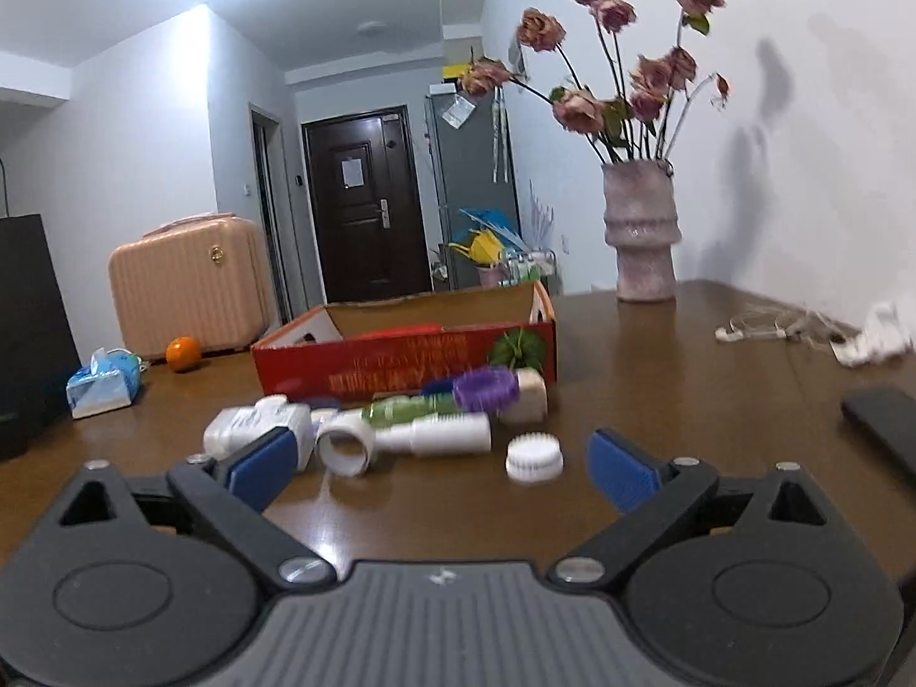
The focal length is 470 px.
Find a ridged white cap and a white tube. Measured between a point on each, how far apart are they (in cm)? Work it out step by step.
Ridged white cap: at (533, 455), depth ~ 31.7 cm
White tube: at (409, 438), depth ~ 36.6 cm
Offset across the image ~ 9.0 cm
Depth offset = 36.6 - 31.7 = 4.9 cm
Straight-line distance = sqrt(offset across the image**2 + depth offset**2) = sqrt(9.0**2 + 4.9**2) = 10.2 cm
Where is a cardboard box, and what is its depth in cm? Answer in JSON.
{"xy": [406, 362], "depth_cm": 48.2}
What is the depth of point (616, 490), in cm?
11.0
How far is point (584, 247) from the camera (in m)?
1.854
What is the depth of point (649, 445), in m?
0.331
